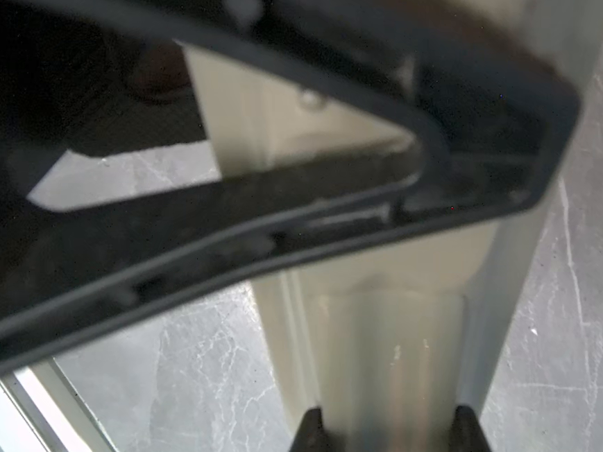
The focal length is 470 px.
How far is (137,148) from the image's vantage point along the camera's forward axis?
0.280 feet

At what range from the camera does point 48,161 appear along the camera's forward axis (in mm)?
84

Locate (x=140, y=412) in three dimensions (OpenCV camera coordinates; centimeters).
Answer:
(-7.7, 8.6, 27.4)

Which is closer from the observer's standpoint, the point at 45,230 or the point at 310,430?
the point at 45,230

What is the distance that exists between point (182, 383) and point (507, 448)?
16.2cm

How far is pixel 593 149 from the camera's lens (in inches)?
7.45

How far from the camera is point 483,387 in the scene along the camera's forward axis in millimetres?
92

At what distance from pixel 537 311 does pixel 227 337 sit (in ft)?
0.50

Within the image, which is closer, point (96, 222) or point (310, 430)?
point (96, 222)

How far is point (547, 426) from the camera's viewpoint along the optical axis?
210 millimetres

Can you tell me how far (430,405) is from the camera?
8.4 centimetres

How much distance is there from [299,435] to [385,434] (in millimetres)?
15

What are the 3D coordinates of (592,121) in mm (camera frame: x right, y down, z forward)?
(132, -44, 188)

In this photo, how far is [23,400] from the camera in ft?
0.98

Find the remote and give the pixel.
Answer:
(402, 331)

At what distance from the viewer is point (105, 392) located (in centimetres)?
27.9

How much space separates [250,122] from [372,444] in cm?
6.2
